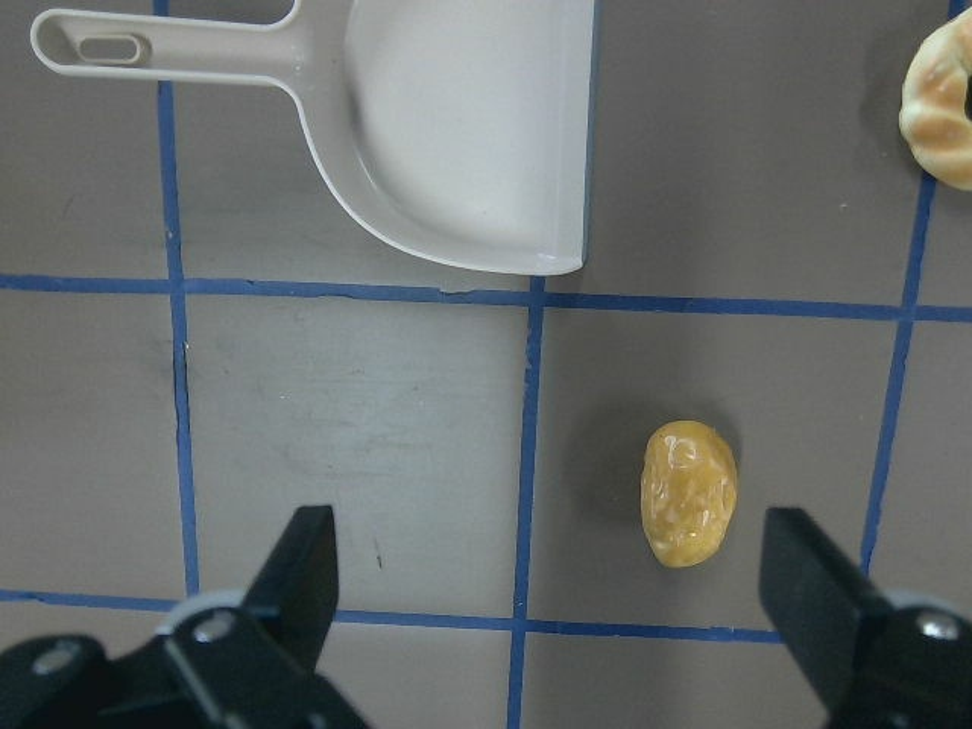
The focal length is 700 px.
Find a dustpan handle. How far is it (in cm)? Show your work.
Position in the image: (76, 41)
Opposite edges: (32, 45), (301, 50)
Apparent size = √((301 - 32)² + (50 - 45)²) = 269 px
True size ≈ 14.4 cm
Distance = focal length · true size / apparent size = 700 · 14.4 / 269 = 37.5 cm
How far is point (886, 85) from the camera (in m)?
0.444
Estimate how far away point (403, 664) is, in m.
0.493
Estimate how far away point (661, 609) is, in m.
0.487
